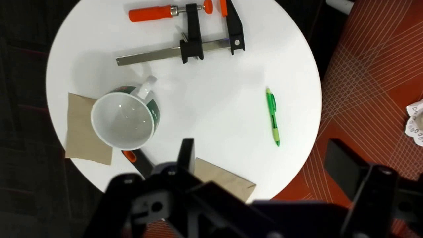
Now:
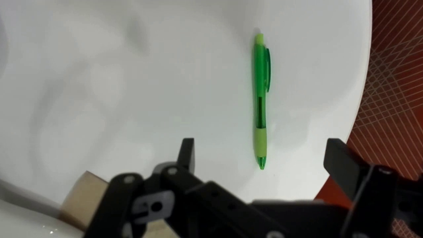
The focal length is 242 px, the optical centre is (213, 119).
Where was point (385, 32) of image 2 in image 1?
[360, 43]
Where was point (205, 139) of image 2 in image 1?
[249, 136]
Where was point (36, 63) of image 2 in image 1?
[174, 114]
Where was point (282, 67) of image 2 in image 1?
[280, 100]
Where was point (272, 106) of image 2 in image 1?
[278, 117]
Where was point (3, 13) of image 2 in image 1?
[161, 97]
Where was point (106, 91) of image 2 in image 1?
[203, 121]
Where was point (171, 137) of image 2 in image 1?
[233, 137]
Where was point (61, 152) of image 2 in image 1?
hidden
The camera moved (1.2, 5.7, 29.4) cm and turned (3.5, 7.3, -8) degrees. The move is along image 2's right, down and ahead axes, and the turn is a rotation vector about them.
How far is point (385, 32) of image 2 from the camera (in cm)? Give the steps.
Match in image 1: (360, 43)
Lens distortion: small
Without the rotation = (360, 43) rotated by (-3.5, -7.3, 8) degrees = (326, 81)
Shift in x = 326 - 385 = -59 px
Pixels from centre = 326 - 213 = 113 px
Depth = (focal length * move right - pixels from centre * move ahead) / shift = (242 * 1.2 - 113 * 29.4) / (-59) = (290.4 - 3322.2) / (-59) = -3031.8 / (-59) = 51.4 cm
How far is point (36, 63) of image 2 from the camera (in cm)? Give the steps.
Match in image 1: (174, 114)
Lens distortion: small
Without the rotation = (174, 114) rotated by (-3.5, -7.3, 8) degrees = (142, 121)
Shift in x = 142 - 36 = 106 px
Pixels from centre = 142 - 213 = -71 px
Depth = (focal length * move right - pixels from centre * move ahead) / shift = (242 * 1.2 - (-71) * 29.4) / 106 = (290.4 - (-2087.4)) / 106 = 2377.8 / 106 = 22.4 cm
